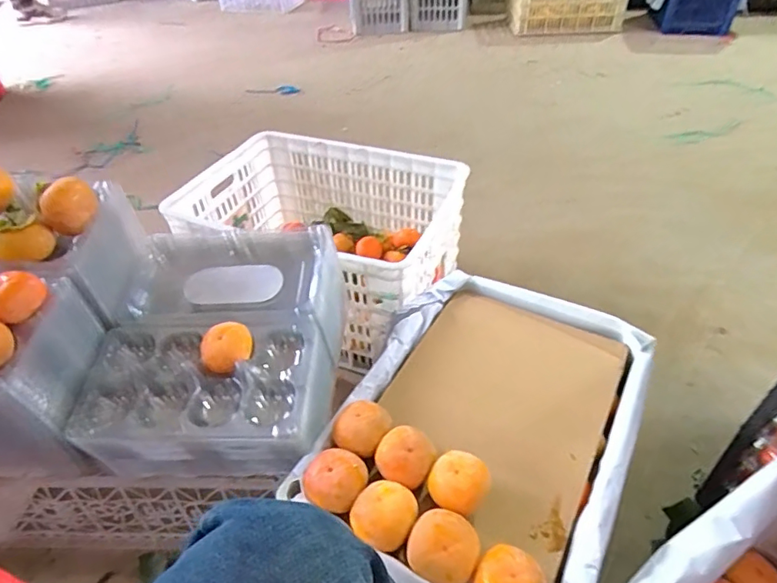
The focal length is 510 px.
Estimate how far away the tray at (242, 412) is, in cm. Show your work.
Edge pixels: (76, 397), (332, 395)
True span ≈ 32.5 cm
Apparent span = √((332 − 76)² + (397 − 395)²) = 256 px
Depth = focal length × true span / apparent span = 510 × 32.5 / 256 = 64.7 cm
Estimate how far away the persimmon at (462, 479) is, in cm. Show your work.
Edge pixels: (471, 453), (443, 509)
True span ≈ 6.1 cm
Apparent span = √((471 − 443)² + (509 − 453)²) = 63 px
Depth = focal length × true span / apparent span = 510 × 6.1 / 63 = 49.4 cm
